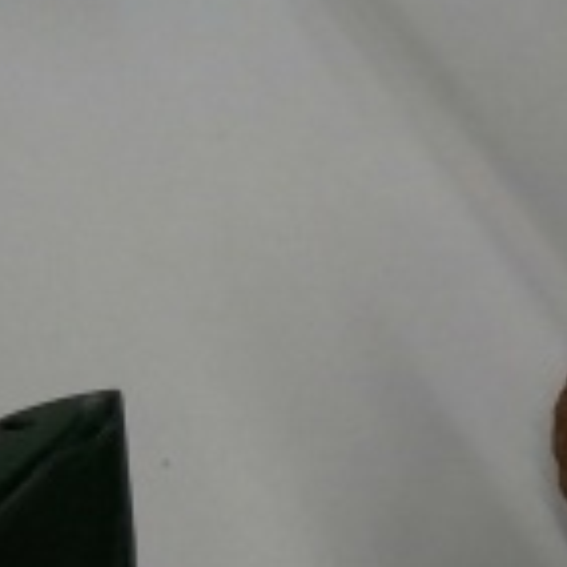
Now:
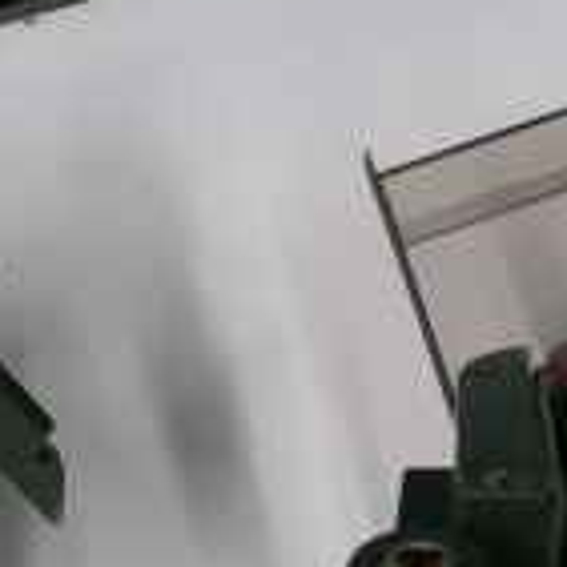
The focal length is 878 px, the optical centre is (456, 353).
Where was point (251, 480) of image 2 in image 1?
out of view
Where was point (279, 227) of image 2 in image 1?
out of view
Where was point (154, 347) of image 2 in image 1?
out of view
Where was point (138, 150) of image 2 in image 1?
out of view
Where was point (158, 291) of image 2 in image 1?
out of view
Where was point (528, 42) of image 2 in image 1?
out of view
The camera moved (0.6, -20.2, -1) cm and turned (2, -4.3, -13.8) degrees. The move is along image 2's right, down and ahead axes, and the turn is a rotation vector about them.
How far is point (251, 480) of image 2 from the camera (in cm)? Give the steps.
Same point in image 1: out of view, so can't triangulate
Depth ≈ 26.2 cm
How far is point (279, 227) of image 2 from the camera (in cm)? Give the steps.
Same point in image 1: out of view, so can't triangulate
Depth ≈ 29.9 cm
